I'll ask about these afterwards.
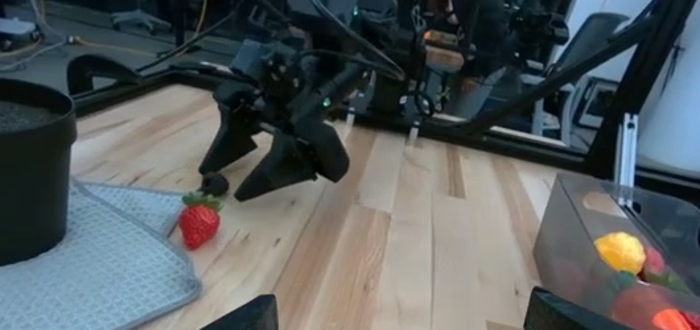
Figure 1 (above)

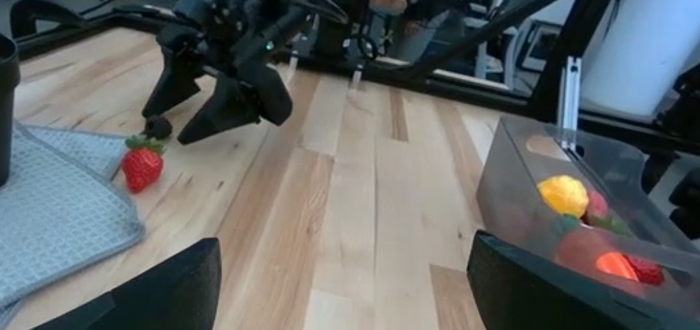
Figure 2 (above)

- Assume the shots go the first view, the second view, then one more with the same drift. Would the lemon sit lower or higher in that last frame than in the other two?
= higher
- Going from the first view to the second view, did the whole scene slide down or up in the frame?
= up
